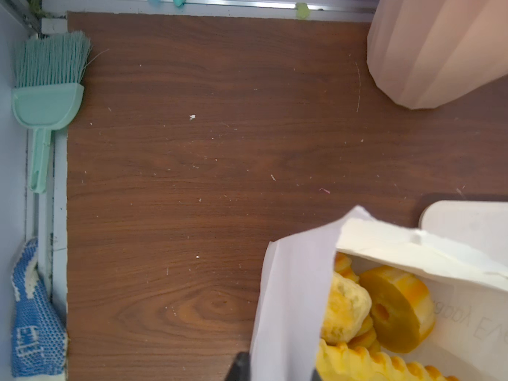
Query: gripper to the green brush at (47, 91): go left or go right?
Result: left
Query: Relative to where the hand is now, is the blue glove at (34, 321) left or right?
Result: left
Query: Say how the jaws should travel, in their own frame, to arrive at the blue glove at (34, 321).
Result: left by 29.1 cm; down by 16.5 cm; forward by 15.3 cm
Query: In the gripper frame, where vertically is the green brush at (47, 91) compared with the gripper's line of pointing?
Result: up by 7.3 cm
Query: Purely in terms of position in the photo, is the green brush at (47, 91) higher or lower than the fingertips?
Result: higher
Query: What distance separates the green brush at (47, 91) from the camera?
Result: 33.2 cm
